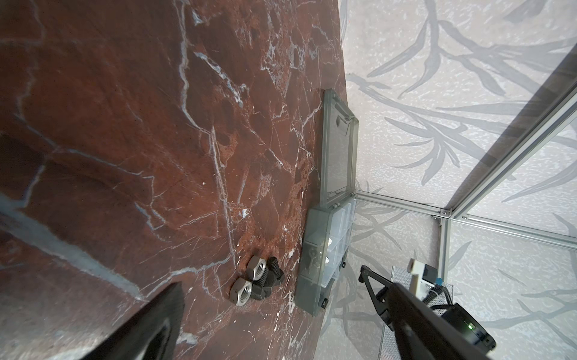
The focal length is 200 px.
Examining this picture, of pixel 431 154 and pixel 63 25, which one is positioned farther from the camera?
pixel 431 154

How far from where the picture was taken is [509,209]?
26.97 inches

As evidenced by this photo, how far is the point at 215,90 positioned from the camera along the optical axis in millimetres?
156

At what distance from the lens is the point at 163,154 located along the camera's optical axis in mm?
129

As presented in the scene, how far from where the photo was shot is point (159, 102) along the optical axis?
12.2 centimetres

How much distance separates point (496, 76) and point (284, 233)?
0.487 meters

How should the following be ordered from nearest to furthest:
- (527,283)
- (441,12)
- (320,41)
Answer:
(320,41) → (441,12) → (527,283)

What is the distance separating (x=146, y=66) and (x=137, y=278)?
12.0 centimetres

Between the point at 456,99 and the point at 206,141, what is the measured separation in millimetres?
546

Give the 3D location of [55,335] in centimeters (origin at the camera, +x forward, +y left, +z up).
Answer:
(9.8, 11.3, -7.1)

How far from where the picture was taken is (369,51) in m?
0.428

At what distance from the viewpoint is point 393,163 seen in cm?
72.5

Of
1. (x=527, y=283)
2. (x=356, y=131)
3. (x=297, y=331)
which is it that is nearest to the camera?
(x=297, y=331)

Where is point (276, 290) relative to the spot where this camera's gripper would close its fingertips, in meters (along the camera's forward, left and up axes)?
(0.231, 0.017, -0.117)

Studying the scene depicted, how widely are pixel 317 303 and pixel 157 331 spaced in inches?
14.43

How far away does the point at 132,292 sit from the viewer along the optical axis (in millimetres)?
127

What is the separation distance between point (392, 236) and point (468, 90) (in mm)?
613

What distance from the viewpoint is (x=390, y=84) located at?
18.72 inches

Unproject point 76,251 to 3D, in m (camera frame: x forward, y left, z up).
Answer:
(0.099, 0.104, -0.033)

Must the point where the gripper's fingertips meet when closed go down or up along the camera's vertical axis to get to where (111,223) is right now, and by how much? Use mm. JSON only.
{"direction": "up", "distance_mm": 29}

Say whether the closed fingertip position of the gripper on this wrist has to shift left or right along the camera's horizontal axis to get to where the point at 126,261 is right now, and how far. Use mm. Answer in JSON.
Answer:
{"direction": "left", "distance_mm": 95}

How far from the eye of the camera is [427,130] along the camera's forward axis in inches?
21.63

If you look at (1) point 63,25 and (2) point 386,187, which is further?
(2) point 386,187

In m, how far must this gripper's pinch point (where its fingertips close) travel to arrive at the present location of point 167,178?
0.102

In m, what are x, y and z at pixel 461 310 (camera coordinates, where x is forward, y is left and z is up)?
(0.382, -0.329, -0.233)

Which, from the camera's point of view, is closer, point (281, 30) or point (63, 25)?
point (63, 25)

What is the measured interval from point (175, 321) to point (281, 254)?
23.8 cm
